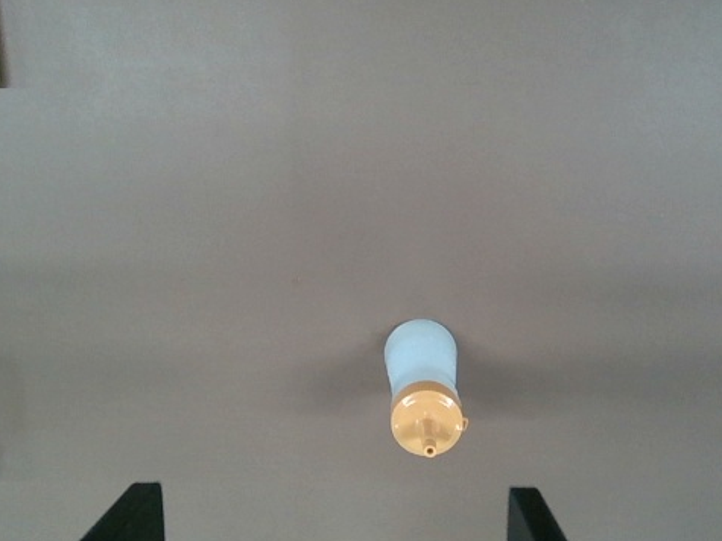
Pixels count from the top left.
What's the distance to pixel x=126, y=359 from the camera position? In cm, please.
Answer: 60.3 centimeters
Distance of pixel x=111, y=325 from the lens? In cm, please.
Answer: 59.7 centimeters
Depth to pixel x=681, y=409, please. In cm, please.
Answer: 57.7 centimeters
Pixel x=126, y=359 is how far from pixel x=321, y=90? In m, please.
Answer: 0.331 meters
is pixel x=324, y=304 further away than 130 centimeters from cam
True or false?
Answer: false
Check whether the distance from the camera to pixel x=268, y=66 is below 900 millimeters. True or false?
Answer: true
